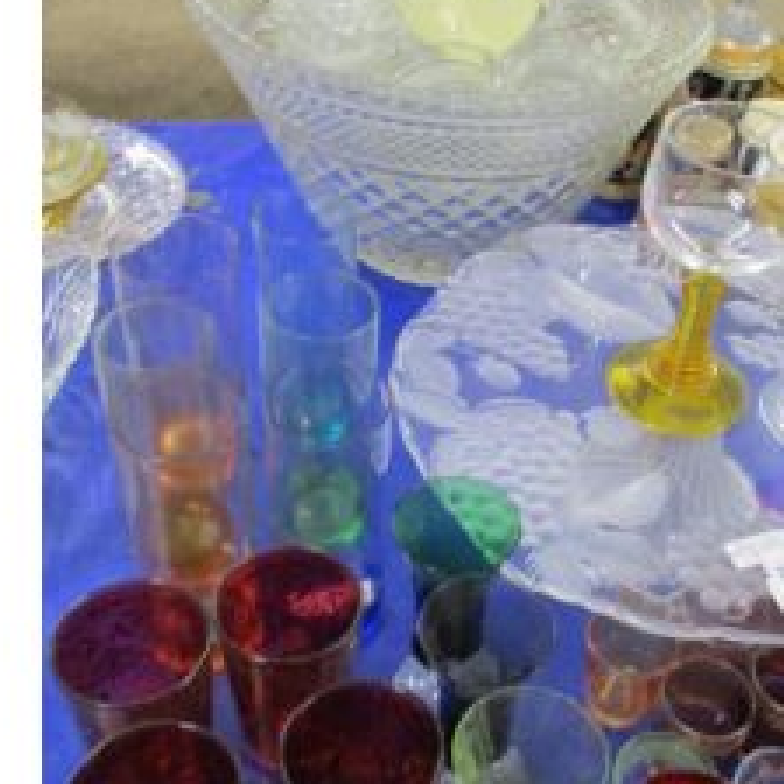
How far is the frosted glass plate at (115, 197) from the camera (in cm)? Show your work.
Edges: (104, 120), (104, 261)
Actual size ~ 11.2 cm
Size in pixels = 261 - 120 = 141 px
Focal length ~ 1130 px
Distance from the camera = focal length * actual size / size in pixels = 1130 * 11.2 / 141 = 89.8 cm
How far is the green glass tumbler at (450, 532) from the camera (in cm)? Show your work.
Edges: (402, 550), (516, 506)
Actual size ~ 6.6 cm
Size in pixels = sqrt((516 - 402)**2 + (550 - 506)**2) = 122 px
Distance from the camera = focal length * actual size / size in pixels = 1130 * 6.6 / 122 = 61.1 cm
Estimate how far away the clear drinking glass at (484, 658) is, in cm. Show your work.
Edges: (449, 579), (449, 749)
Actual size ~ 8.8 cm
Size in pixels = 749 - 579 = 170 px
Distance from the camera = focal length * actual size / size in pixels = 1130 * 8.8 / 170 = 58.5 cm
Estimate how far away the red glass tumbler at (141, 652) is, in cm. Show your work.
Edges: (129, 579), (129, 727)
Actual size ~ 7.0 cm
Size in pixels = 727 - 579 = 148 px
Distance from the camera = focal length * actual size / size in pixels = 1130 * 7.0 / 148 = 53.4 cm
